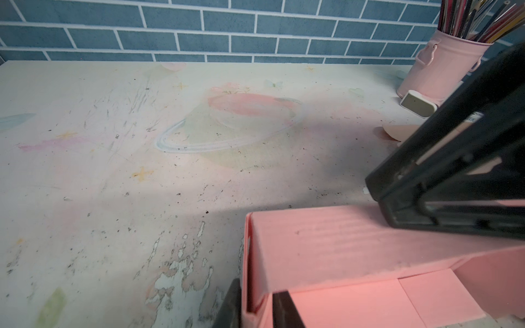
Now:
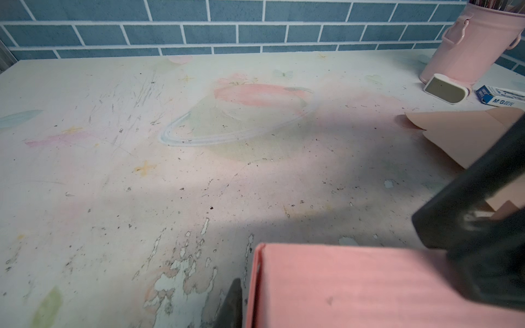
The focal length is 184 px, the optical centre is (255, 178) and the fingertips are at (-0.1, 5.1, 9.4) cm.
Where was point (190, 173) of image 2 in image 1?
[186, 179]
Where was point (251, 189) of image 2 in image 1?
[244, 195]
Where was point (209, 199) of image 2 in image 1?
[205, 203]
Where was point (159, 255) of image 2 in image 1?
[158, 256]
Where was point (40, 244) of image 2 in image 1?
[41, 247]
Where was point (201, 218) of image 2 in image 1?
[197, 222]
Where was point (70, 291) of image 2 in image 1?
[73, 291]
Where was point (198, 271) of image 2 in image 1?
[195, 270]
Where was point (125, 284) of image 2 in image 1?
[126, 284]
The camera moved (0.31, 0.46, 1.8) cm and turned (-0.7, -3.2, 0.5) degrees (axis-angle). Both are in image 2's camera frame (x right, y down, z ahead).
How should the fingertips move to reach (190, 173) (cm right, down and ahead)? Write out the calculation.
Match in image 1: (186, 179)
Lens distortion: small
Without the rotation = (186, 179) rotated by (0.7, 3.2, -0.5) degrees = (197, 177)
Shift in x = 197 - 190 = 7 px, too small to triangulate
Estimated depth: about 21.8 cm
Right of the camera = (x - centre x) * depth / focal length = (190 - 255) * 21.8 / 184 = -7.7 cm
Down from the camera = (y - centre y) * depth / focal length = (173 - 178) * 21.8 / 184 = -0.6 cm
From the fingertips = (right, down, depth) - fingertips = (-7.7, -0.6, 21.8) - (-0.1, 5.1, 9.4) = (-7.6, -5.7, 12.4) cm
Between the fingers? no
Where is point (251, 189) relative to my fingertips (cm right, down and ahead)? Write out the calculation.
Match in image 1: (244, 195)
Lens distortion: small
Without the rotation = (244, 195) rotated by (0.7, 3.2, -0.5) degrees = (254, 193)
Shift in y = 193 - 189 = 4 px, too small to triangulate
Estimated depth: about 20.7 cm
Right of the camera = (x - centre x) * depth / focal length = (251 - 255) * 20.7 / 184 = -0.5 cm
Down from the camera = (y - centre y) * depth / focal length = (189 - 178) * 20.7 / 184 = 1.2 cm
From the fingertips = (right, down, depth) - fingertips = (-0.5, 1.2, 20.7) - (-0.1, 5.1, 9.4) = (-0.4, -3.9, 11.3) cm
Between the fingers? no
